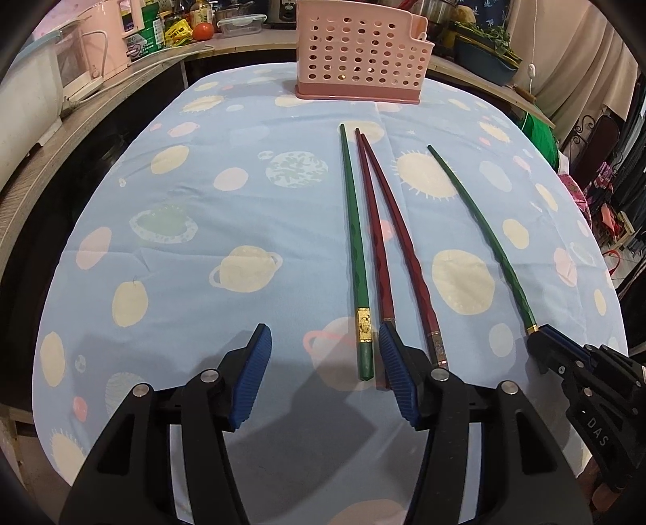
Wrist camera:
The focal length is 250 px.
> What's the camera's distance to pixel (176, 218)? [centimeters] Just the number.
16.5
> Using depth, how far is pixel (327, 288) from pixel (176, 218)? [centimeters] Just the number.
12.7
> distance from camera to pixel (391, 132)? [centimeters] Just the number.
23.7
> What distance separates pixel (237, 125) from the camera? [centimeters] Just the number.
23.4
